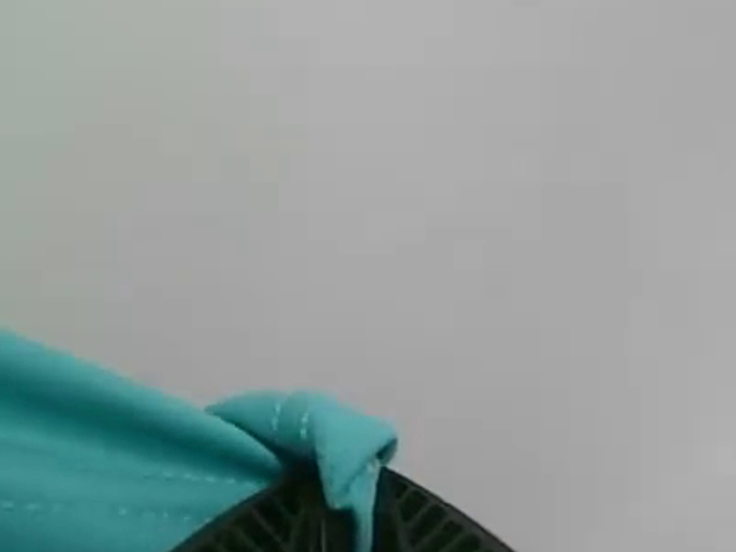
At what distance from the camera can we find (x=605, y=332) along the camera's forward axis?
380mm

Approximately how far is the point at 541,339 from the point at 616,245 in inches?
2.21

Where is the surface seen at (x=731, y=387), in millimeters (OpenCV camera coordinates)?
(171, 52, 376)

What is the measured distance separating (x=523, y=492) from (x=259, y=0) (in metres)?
0.26

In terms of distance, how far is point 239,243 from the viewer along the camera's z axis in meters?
0.40

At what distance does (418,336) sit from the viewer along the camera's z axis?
0.39 m

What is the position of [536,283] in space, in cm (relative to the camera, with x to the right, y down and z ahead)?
(7.9, 0.3, 38.4)

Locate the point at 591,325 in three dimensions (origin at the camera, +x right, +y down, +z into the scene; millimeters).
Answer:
(105, 23, 381)

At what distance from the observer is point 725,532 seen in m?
0.38

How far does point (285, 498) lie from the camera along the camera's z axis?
119 millimetres

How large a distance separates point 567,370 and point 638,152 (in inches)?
4.20

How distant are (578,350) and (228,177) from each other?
0.19 m

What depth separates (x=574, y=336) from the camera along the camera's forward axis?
0.38m

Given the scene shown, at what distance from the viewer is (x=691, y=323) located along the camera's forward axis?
377 millimetres

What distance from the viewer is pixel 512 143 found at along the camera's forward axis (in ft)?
1.26

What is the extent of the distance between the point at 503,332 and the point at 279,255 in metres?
0.11

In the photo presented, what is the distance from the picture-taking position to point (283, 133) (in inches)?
15.65

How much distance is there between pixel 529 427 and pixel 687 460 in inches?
3.02
